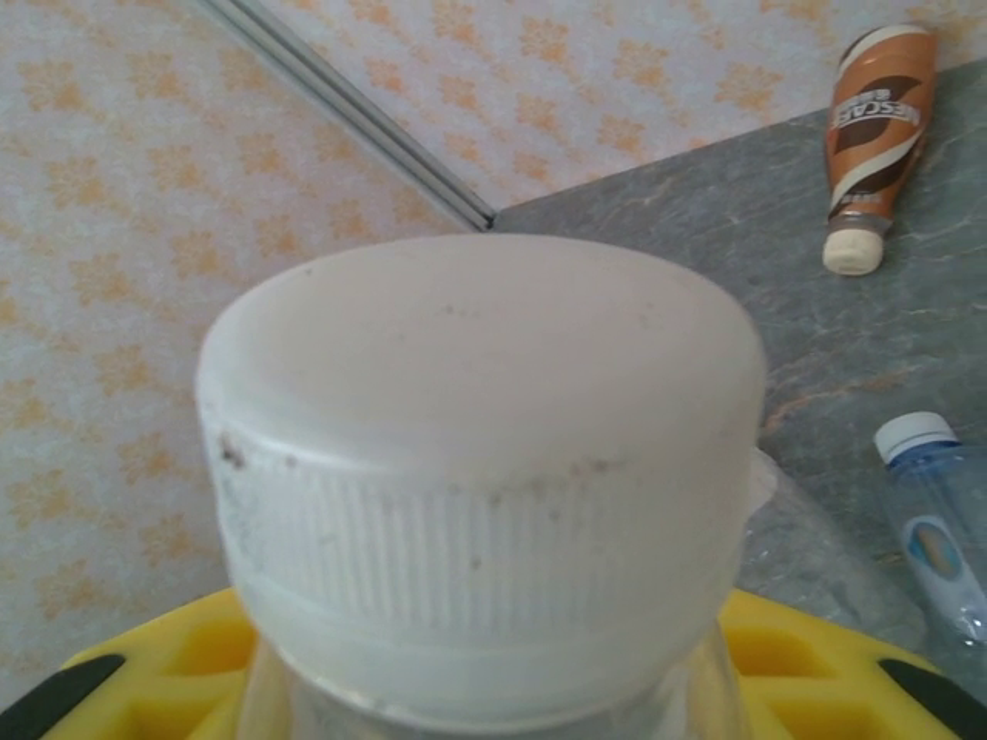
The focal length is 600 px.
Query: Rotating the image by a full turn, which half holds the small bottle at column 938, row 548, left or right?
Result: right
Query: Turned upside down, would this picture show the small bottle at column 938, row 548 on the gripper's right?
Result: no
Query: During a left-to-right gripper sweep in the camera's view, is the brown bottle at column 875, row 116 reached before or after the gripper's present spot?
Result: after
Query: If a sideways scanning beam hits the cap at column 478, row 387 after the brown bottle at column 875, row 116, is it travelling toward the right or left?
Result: left
